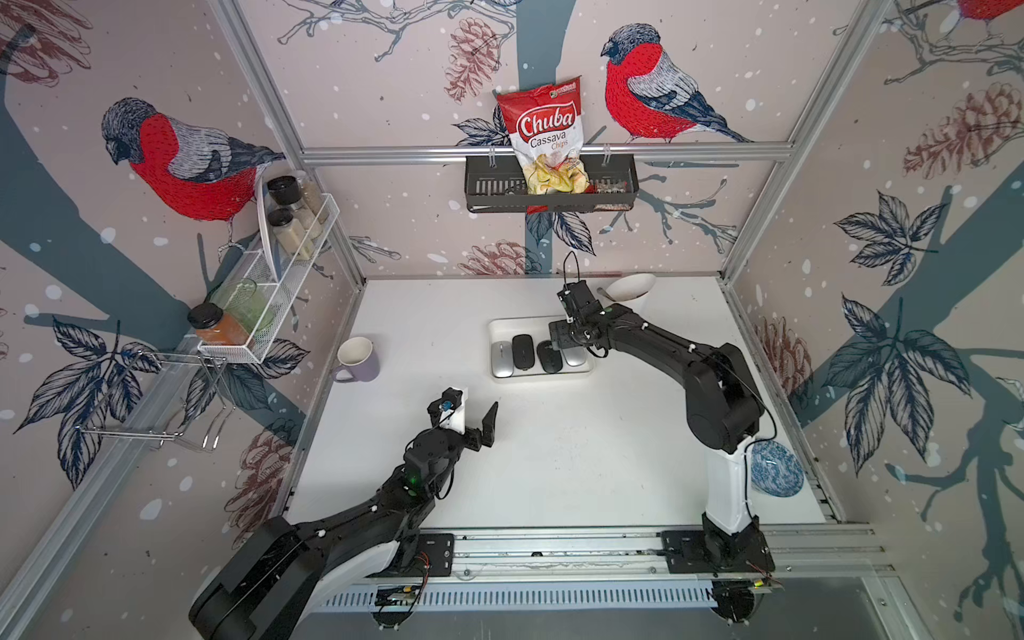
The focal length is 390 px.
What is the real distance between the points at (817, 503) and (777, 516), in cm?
9.9
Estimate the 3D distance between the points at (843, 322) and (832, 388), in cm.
15.3
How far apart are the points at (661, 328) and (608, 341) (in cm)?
9.8
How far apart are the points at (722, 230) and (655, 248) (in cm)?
20.2
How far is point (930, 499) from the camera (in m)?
0.664
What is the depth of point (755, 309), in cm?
114.6
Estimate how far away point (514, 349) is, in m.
1.029
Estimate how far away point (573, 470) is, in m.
0.850
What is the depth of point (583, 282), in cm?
77.7
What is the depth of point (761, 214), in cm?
107.4
